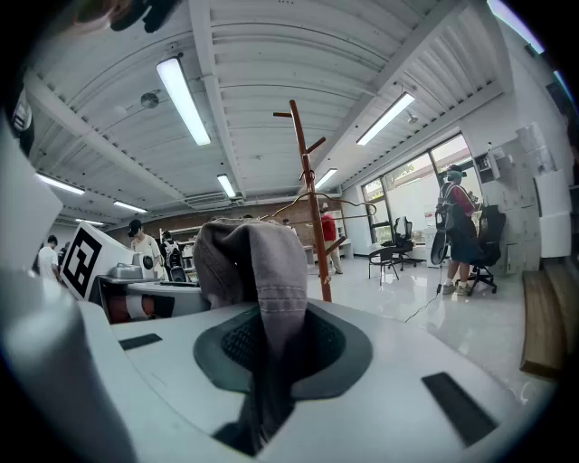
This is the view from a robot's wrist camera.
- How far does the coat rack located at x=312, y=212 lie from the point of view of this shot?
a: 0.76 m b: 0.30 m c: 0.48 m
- c
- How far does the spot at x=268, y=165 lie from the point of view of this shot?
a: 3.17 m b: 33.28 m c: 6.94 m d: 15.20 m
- a
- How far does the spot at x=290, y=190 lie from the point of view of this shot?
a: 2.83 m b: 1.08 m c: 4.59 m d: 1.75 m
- c
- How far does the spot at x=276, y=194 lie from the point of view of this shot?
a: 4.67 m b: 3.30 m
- a
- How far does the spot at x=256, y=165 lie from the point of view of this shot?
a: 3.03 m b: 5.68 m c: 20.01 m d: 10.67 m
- a
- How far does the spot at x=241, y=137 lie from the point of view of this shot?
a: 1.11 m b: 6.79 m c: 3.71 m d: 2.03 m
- d
